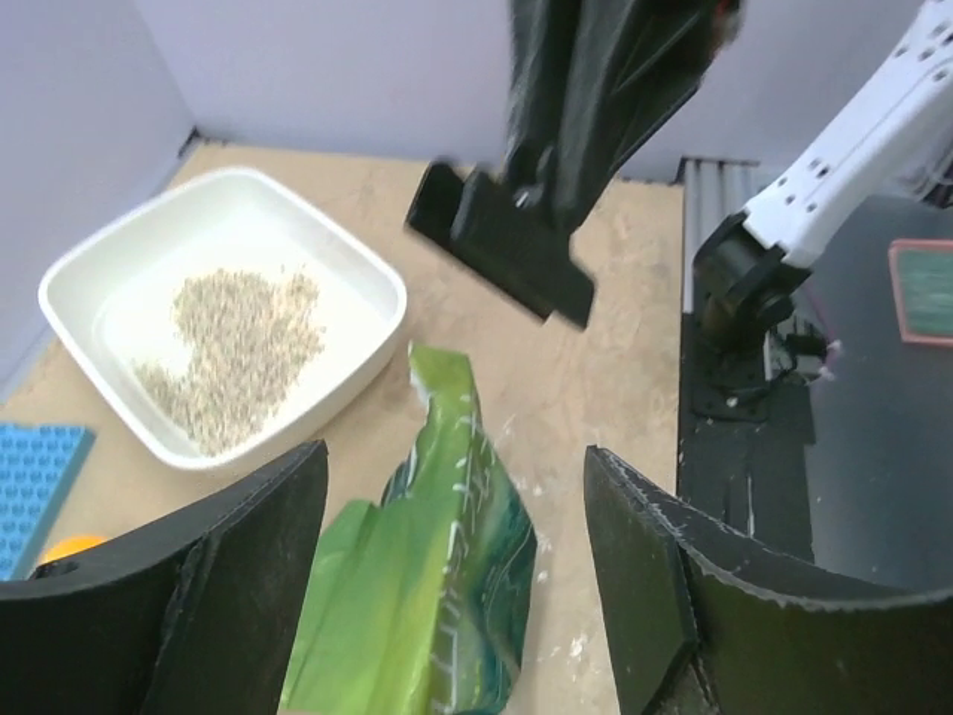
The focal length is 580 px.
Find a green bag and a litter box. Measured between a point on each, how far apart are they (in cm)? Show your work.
Green bag: at (411, 626), depth: about 28.8 cm
Litter box: at (233, 219), depth: about 72.6 cm
Offset in the image plane: about 41.9 cm
Depth offset = 72.6 - 28.8 = 43.8 cm
Total distance = sqrt(offset in the image plane^2 + depth offset^2) = sqrt(41.9^2 + 43.8^2) = 60.6 cm
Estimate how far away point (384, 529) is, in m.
0.35
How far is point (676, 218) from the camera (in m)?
0.72
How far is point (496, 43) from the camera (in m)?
0.69
